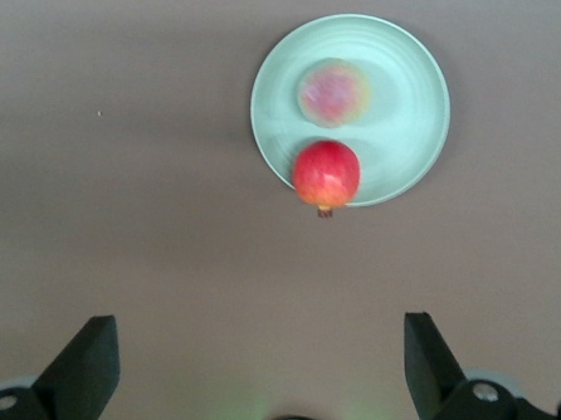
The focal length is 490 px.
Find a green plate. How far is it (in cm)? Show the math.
Pixel: (398, 138)
Endpoints: (257, 77), (445, 138)
Span in the image = √((445 - 257)² + (138 - 77)²) = 198 px
Physical span ≈ 22.7 cm
Distance = focal length × physical span / span in the image = 490 × 22.7 / 198 = 56.2 cm
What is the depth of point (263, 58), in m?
0.577
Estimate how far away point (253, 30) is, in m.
0.568
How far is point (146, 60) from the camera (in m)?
0.595
